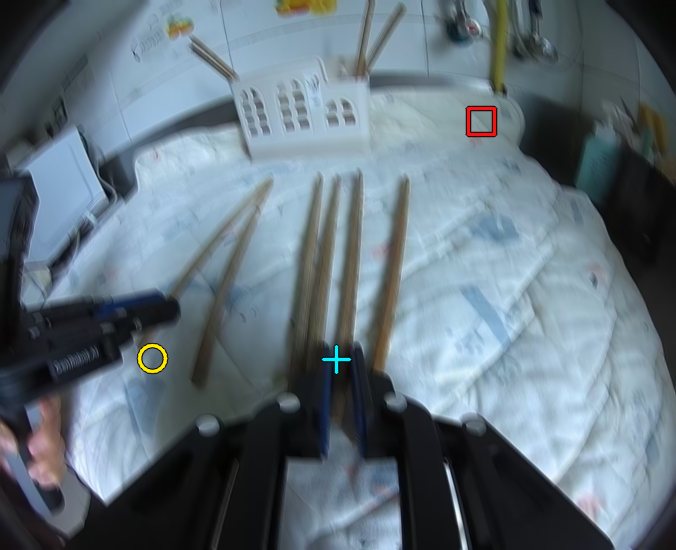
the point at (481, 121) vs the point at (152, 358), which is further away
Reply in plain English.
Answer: The point at (481, 121), it's more distant.
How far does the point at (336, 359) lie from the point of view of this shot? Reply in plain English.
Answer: 125mm from the camera.
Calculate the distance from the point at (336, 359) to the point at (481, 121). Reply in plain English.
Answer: Somewhere around 427mm.
